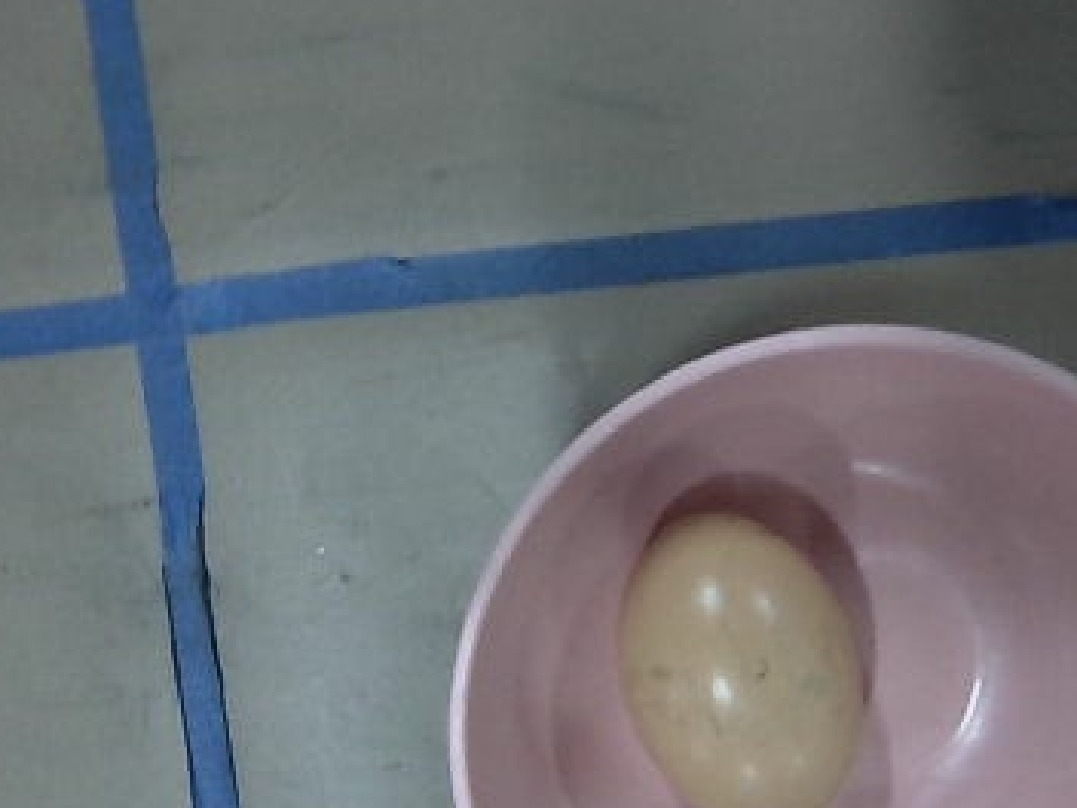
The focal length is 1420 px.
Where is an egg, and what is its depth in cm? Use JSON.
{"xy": [741, 662], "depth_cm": 24.4}
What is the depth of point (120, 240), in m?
0.281
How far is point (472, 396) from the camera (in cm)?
28.1
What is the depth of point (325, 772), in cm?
28.8
